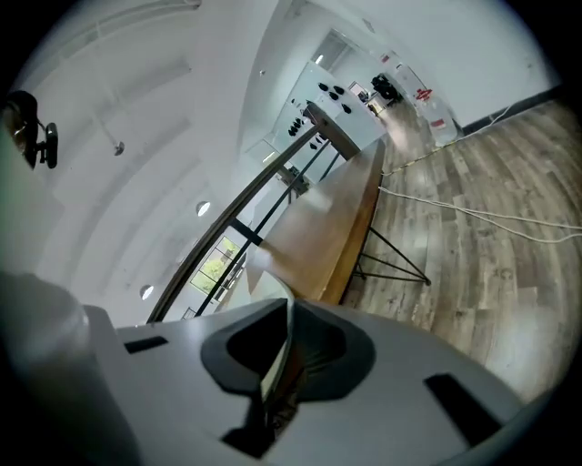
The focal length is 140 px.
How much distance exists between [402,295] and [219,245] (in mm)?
7521

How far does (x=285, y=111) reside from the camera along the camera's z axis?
306.9 cm

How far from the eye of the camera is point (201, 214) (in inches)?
142.96

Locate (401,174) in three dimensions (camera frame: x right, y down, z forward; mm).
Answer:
(1203, -616, 1194)

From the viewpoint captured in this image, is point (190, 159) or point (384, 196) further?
point (190, 159)

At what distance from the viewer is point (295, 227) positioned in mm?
379

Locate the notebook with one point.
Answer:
(275, 364)

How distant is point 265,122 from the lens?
3.527 metres

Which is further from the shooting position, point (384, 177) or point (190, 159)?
point (190, 159)

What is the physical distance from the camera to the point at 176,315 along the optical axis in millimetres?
4981

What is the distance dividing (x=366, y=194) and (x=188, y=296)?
814.8 cm

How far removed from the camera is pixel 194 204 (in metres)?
4.558

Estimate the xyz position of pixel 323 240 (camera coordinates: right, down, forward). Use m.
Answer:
(0.049, 0.015, 0.206)

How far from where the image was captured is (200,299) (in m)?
5.723

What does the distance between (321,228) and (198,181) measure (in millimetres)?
5359

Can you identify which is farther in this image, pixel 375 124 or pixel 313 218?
pixel 375 124

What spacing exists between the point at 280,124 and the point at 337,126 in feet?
9.514

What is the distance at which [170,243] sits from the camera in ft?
14.195
